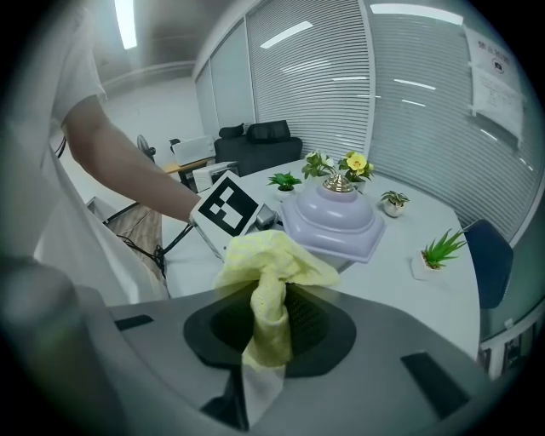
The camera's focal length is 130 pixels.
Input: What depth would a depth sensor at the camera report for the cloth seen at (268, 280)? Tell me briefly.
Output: Roughly 0.092m.
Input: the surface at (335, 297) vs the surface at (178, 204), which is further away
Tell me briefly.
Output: The surface at (178, 204) is further away.
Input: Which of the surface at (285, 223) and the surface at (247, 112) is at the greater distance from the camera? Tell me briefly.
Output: The surface at (247, 112) is more distant.
